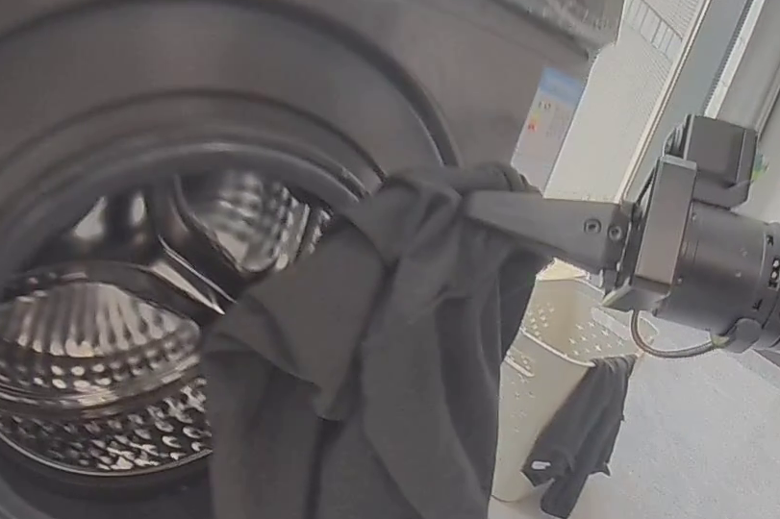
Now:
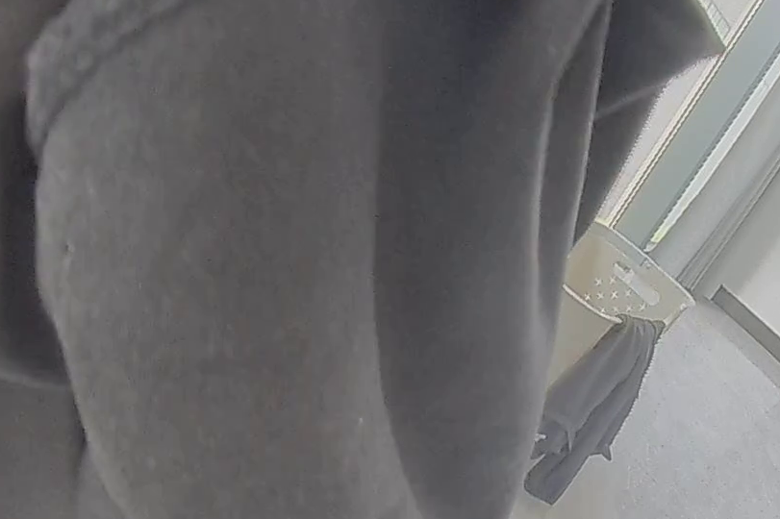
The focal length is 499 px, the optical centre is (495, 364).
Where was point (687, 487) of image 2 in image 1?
[687, 490]
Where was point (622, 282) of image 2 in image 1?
[599, 323]
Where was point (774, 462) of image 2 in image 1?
[771, 455]
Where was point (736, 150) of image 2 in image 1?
hidden
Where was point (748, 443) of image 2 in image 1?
[743, 442]
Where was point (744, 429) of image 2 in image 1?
[739, 429]
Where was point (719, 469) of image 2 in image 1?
[717, 469]
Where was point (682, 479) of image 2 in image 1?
[682, 483]
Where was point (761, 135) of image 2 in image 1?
hidden
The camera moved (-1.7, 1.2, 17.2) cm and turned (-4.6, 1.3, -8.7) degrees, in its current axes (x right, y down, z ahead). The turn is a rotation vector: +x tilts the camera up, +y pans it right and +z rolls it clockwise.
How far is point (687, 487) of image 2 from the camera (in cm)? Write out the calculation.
In image 1: (687, 490)
Lens distortion: too large to triangulate
Depth by eye ≈ 107.0 cm
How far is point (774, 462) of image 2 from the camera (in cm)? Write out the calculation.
In image 1: (771, 455)
Lens distortion: too large to triangulate
Depth by eye ≈ 139.7 cm
